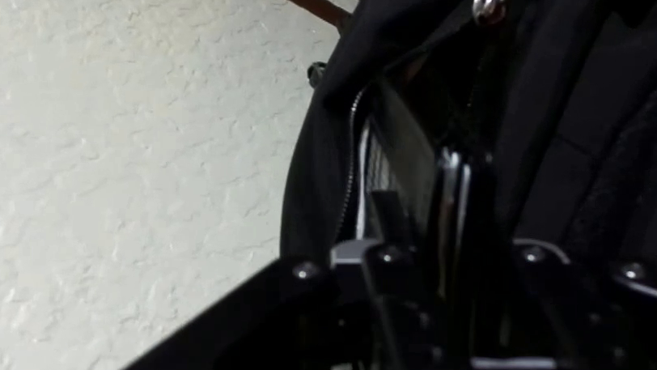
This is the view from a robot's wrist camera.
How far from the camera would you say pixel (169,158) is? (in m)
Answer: 0.279 m
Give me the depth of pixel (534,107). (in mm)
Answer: 186 mm
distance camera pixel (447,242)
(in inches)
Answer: 5.1 in
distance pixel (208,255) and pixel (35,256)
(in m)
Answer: 0.067 m
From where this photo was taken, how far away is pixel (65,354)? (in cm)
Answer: 19.6 cm
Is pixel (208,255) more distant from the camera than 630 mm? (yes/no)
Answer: no
